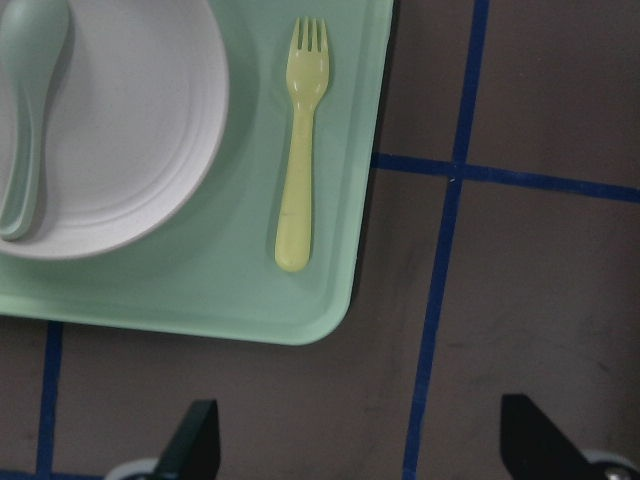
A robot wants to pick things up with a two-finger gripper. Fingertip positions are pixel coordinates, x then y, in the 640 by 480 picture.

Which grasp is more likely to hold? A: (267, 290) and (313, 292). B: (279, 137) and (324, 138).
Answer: B

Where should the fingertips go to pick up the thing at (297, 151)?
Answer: [[271, 148], [329, 154]]

